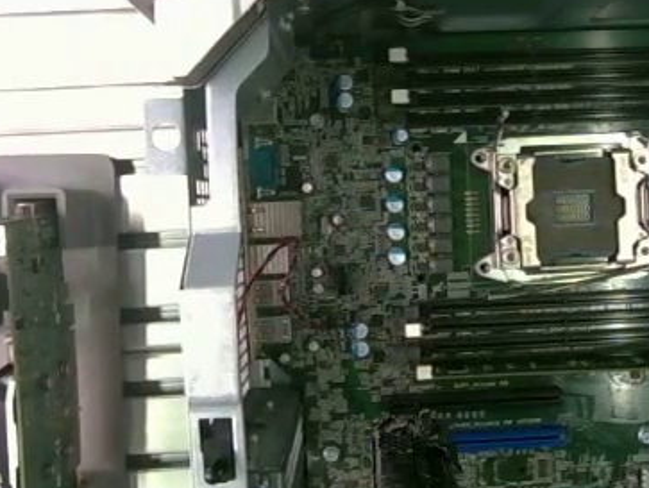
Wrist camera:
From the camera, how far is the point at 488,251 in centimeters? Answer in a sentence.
That's 35.4 centimeters.
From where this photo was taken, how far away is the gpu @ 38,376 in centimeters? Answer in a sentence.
Its depth is about 32.2 centimeters.
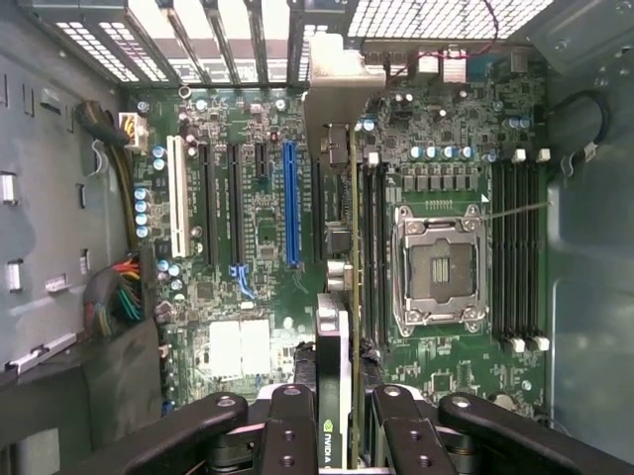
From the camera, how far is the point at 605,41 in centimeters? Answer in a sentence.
That's 21.8 centimeters.
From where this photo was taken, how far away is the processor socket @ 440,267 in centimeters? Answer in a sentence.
Its depth is about 30.7 centimeters.
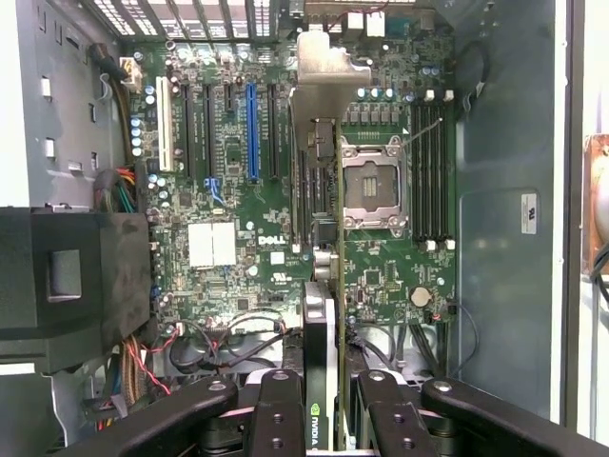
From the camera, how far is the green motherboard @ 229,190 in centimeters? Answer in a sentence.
That's 36.6 centimeters.
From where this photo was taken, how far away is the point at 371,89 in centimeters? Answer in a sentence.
Its depth is about 37.1 centimeters.
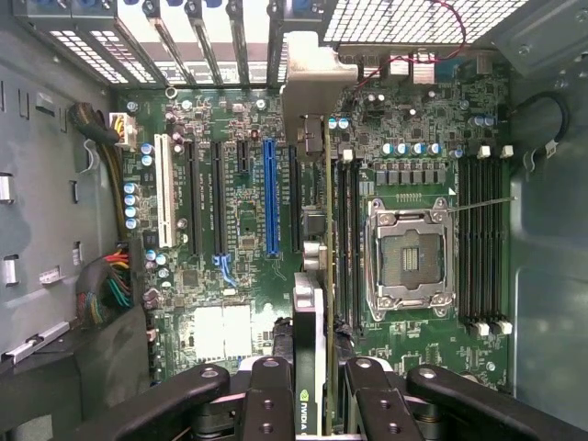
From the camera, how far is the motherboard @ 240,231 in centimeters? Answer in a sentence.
That's 29.3 centimeters.
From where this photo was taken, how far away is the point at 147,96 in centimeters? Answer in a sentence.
Its depth is about 28.2 centimeters.
